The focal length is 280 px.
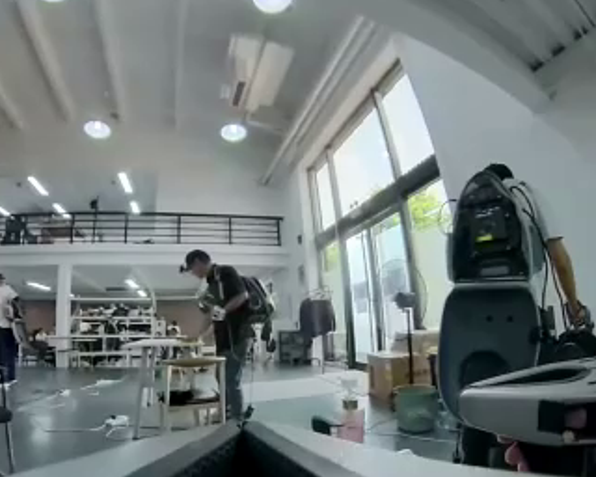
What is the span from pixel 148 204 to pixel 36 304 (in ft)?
11.26

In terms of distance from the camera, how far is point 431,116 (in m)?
3.13

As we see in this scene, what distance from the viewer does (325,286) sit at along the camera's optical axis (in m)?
5.52

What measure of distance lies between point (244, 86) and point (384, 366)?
4.50 metres

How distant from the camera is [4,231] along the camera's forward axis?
423.7 centimetres

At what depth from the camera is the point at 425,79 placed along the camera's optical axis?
10.409 feet

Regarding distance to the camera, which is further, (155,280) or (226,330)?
(155,280)

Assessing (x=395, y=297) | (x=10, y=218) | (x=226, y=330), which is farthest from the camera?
(x=10, y=218)

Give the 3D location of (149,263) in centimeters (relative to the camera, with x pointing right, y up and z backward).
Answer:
(-304.7, -47.0, -528.2)

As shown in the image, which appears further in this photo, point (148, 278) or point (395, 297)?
point (148, 278)

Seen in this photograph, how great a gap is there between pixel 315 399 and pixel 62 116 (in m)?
7.49

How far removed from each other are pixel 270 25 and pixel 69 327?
669.6cm

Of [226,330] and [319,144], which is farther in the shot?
[319,144]

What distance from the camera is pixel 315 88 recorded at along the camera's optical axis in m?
4.57

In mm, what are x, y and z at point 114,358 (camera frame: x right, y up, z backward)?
(-3650, -2379, -4547)

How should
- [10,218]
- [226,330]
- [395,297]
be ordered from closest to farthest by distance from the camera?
[226,330] → [395,297] → [10,218]

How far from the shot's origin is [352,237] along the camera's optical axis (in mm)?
5007

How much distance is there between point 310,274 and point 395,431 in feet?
12.37

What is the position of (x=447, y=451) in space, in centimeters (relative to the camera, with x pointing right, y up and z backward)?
(107.3, -136.7, -151.0)

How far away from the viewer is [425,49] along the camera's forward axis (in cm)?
311.3

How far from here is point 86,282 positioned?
497.6 cm

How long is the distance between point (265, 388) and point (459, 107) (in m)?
4.02

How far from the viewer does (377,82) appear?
4298mm
